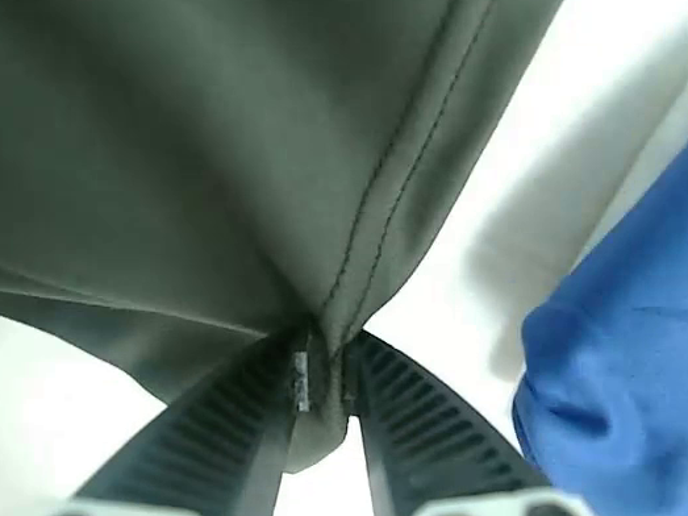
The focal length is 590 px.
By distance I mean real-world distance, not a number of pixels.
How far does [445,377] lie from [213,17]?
125 millimetres

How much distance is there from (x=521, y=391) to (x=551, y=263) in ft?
0.141

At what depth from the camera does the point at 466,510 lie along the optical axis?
77mm

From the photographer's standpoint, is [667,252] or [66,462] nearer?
[667,252]

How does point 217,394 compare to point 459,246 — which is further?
point 459,246

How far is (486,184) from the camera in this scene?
0.538 ft

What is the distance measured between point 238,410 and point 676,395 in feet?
0.317

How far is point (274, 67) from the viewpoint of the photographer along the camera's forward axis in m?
0.149

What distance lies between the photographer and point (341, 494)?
0.215 metres

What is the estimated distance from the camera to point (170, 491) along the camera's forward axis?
84 mm

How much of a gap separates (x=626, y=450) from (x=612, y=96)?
0.289ft

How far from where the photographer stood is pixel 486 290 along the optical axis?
0.584ft

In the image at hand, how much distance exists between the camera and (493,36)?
0.467 feet

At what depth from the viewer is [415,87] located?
5.82 inches

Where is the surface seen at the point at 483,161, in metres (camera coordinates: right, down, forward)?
(0.038, -0.026, 0.161)

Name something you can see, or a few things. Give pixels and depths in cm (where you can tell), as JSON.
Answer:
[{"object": "blue shirt", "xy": [666, 374], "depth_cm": 13.1}, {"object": "dark shirt", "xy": [194, 136]}]

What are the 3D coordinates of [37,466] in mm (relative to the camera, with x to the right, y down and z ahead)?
(-110, 75, 219)

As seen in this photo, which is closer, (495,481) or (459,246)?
(495,481)
